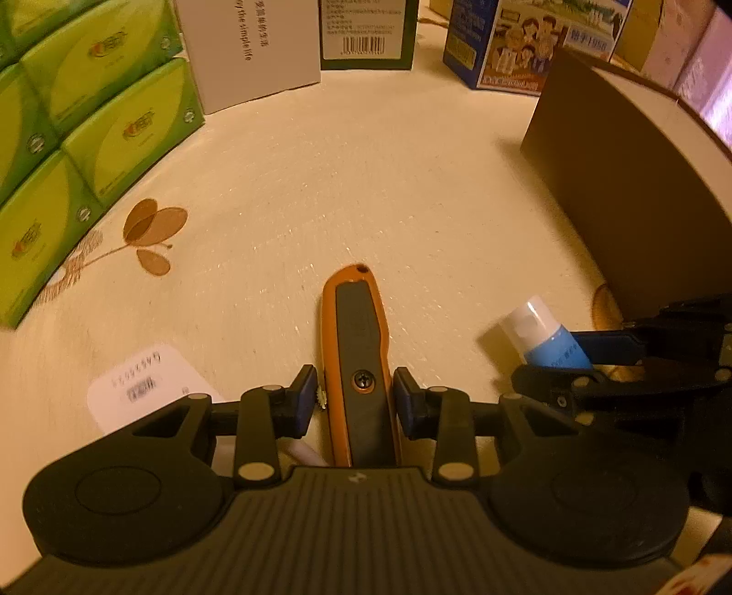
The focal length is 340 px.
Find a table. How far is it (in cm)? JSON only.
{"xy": [366, 182], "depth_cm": 24.9}
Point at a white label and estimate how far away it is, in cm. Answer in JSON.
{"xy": [137, 384], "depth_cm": 16.6}
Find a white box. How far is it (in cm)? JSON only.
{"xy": [256, 50], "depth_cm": 26.5}
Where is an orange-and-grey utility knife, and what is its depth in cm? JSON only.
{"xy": [359, 347], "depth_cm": 15.2}
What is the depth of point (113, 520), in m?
0.04
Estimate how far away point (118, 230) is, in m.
0.22
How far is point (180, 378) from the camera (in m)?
0.17
